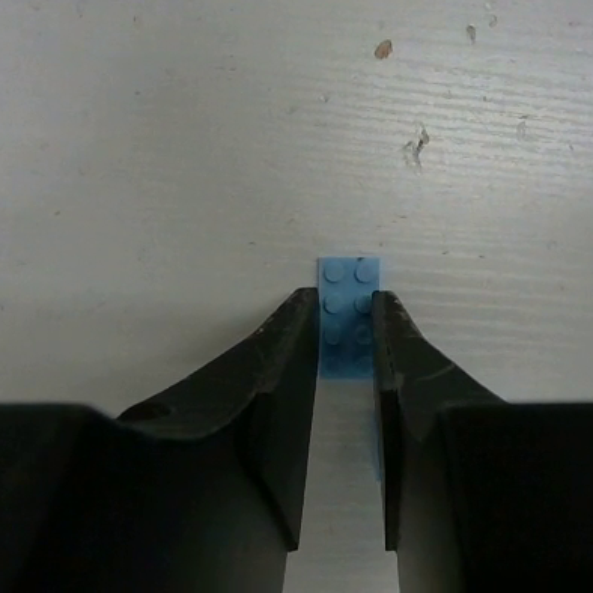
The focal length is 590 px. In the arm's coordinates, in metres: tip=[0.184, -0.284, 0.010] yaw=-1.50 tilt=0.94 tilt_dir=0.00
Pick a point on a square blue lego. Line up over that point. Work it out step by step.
Square blue lego: pixel (348, 277)
Going straight down, the gripper lands at: (352, 303)
Error right in the picture: about -0.002 m
Error up in the picture: about 0.006 m
Picture right, in the arm's axes = (cos(yaw), sin(yaw)) = (cos(-1.50), sin(-1.50)) = (0.071, -0.997)
Picture up, in the arm's axes = (-sin(yaw), cos(yaw)) = (0.997, 0.071)
Move = error right * picture right + error up * picture up = -0.002 * (0.071, -0.997) + 0.006 * (0.997, 0.071) = (0.006, 0.002) m
Target = tip + move = (0.184, -0.284) + (0.006, 0.002) = (0.190, -0.282) m
Distance to move = sqrt(0.006^2 + 0.002^2) = 0.006 m
Lined up already (within 0.02 m)? 0.006 < 0.02, so yes
